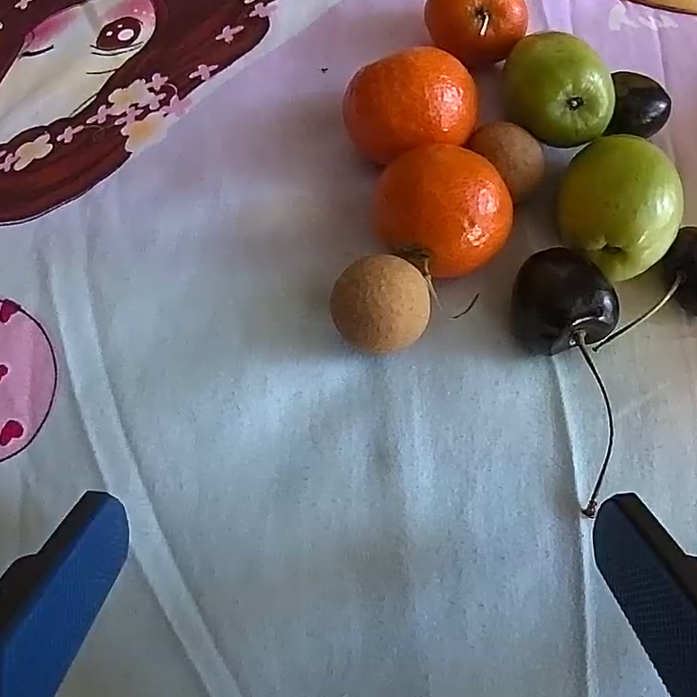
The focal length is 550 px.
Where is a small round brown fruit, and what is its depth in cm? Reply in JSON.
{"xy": [382, 295], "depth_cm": 13.2}
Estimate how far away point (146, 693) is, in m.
0.117
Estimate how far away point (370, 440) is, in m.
0.140
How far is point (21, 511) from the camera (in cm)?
13.2
